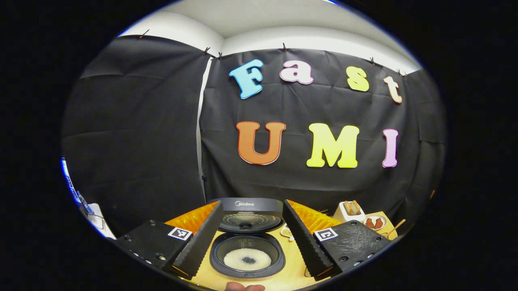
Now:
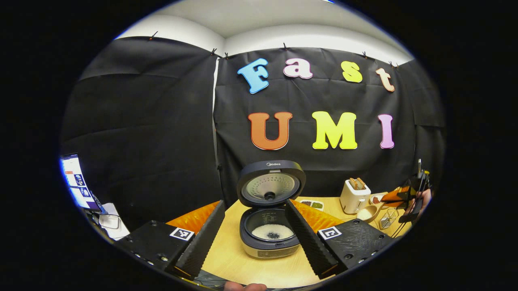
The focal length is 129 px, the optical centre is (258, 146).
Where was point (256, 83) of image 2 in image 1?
[249, 87]
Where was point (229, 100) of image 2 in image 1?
[217, 105]
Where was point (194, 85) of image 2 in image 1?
[181, 87]
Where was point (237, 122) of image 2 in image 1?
[224, 131]
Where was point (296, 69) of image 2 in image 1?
[295, 73]
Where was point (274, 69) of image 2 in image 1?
[269, 72]
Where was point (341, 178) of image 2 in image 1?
[335, 199]
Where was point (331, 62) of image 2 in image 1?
[335, 66]
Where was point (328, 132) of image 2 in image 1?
[326, 148]
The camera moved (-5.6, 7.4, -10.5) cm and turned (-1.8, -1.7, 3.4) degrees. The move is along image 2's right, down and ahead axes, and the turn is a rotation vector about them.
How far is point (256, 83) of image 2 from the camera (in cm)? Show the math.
In image 1: (249, 87)
Lens distortion: too large to triangulate
Depth by eye ≈ 92.5 cm
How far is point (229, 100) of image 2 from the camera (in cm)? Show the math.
In image 1: (217, 105)
Lens distortion: too large to triangulate
Depth by eye ≈ 98.9 cm
